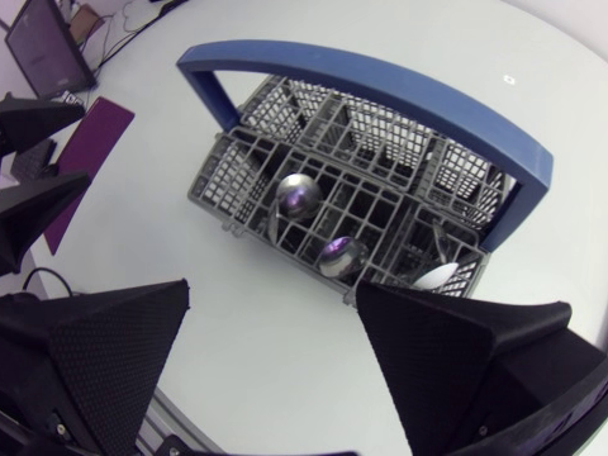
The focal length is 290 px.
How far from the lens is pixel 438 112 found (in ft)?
0.286

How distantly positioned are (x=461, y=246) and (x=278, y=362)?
22.0cm

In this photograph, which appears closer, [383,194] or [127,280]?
[383,194]

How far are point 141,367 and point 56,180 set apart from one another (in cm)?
13.4

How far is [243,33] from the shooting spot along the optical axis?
0.458 metres

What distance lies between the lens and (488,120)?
8.3cm

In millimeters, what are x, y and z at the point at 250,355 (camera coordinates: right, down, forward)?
(-57, 142, 294)

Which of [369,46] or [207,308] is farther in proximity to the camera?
[369,46]

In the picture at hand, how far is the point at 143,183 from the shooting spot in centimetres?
40.7

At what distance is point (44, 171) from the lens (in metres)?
0.494

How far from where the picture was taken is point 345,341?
27.5 centimetres

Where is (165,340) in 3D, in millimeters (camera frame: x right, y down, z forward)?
(-43, 36, 79)

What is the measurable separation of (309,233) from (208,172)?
0.335 feet

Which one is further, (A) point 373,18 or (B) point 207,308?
(A) point 373,18

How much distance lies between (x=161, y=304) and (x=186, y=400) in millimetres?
308

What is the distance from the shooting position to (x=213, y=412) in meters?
0.281

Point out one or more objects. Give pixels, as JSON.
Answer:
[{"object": "grey cutlery basket", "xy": [219, 180]}]

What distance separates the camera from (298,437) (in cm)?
25.3
